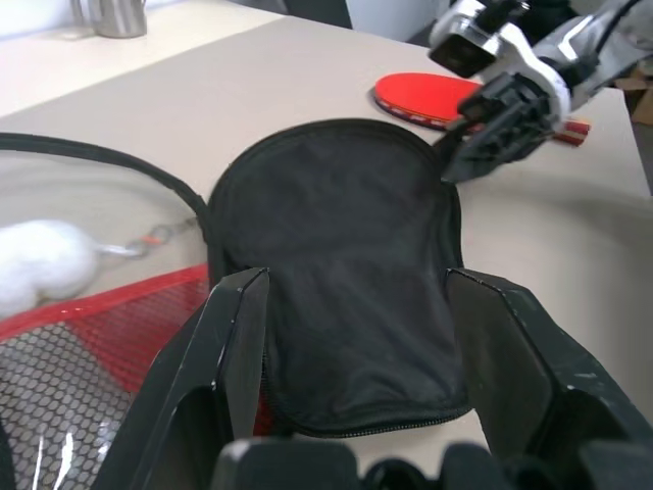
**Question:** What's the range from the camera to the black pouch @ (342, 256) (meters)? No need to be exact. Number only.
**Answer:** 0.26

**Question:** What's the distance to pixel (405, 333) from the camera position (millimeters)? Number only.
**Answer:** 225

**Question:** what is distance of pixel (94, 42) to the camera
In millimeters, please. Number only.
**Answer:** 566

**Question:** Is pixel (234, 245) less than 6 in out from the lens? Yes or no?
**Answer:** no

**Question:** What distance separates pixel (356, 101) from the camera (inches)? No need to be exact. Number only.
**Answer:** 19

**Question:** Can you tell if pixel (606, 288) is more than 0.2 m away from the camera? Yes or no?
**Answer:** yes

